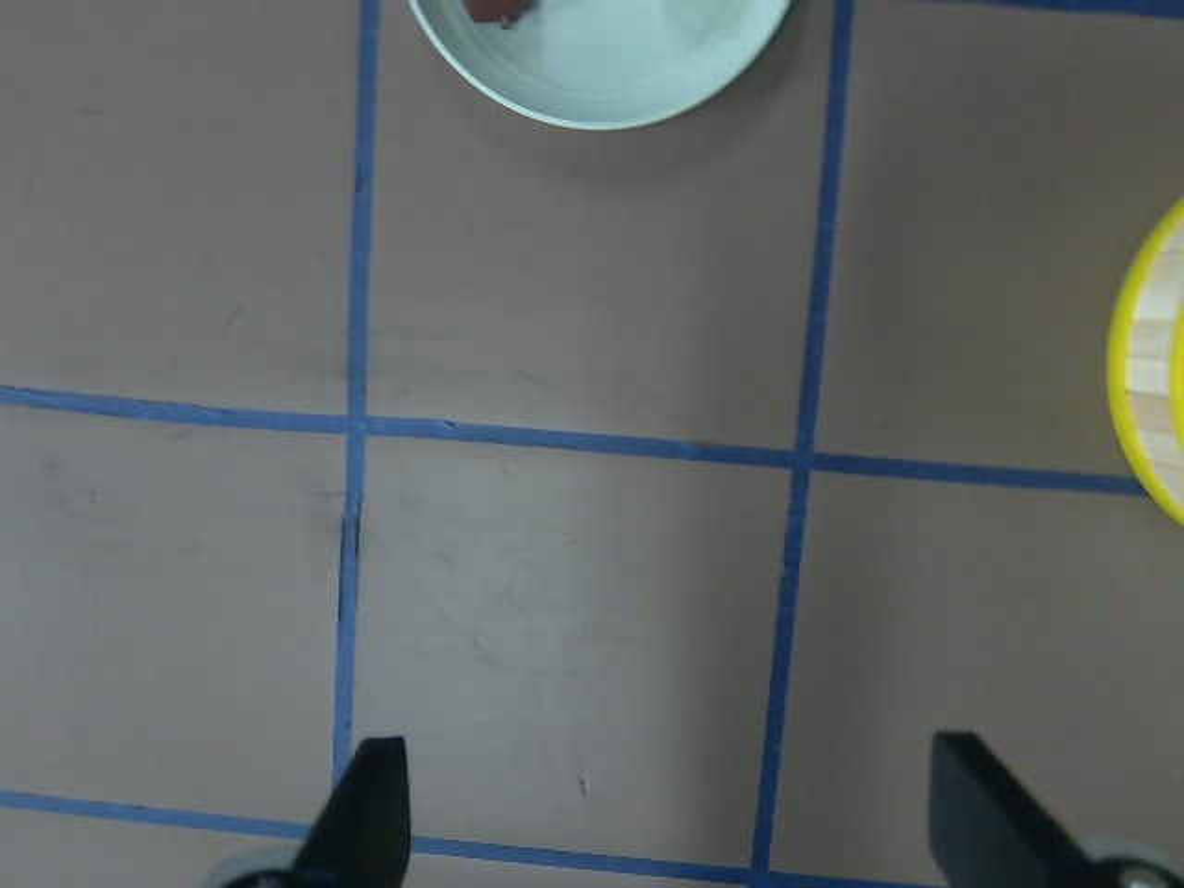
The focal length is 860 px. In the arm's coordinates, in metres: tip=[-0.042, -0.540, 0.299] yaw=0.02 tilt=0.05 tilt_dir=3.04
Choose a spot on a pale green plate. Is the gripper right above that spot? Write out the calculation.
Pale green plate: at (581, 63)
Going straight down, the gripper lands at: (648, 497)
Gap right in the picture ≈ -0.034 m
Gap up in the picture ≈ 0.224 m
Picture right, in the arm's axes = (cos(yaw), sin(yaw)) = (cos(0.02), sin(0.02)) = (1.000, 0.020)
Picture up, in the arm's axes = (-sin(yaw), cos(yaw)) = (-0.020, 1.000)
Move = gap right × picture right + gap up × picture up = -0.034 × (1.000, 0.020) + 0.224 × (-0.020, 1.000) = (-0.038, 0.223) m
Goal = tip + move = (-0.042, -0.540) + (-0.038, 0.223) = (-0.080, -0.317) m
Distance to move = √((-0.038)² + 0.223²) = 0.226 m
Lined up (within 0.02 m)? 0.226 ≥ 0.02, so no
